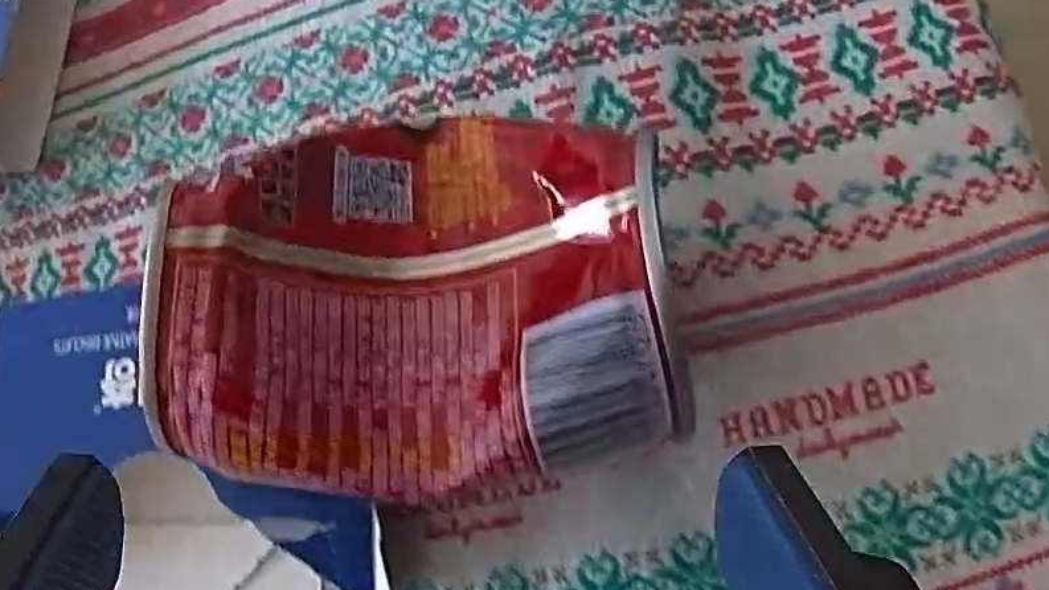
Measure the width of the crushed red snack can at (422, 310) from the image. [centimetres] 7.6 cm
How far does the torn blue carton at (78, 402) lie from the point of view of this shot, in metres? 0.194 m
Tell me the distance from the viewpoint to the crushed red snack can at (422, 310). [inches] 6.1 in
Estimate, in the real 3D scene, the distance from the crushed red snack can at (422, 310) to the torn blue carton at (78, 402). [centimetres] 8.5 cm
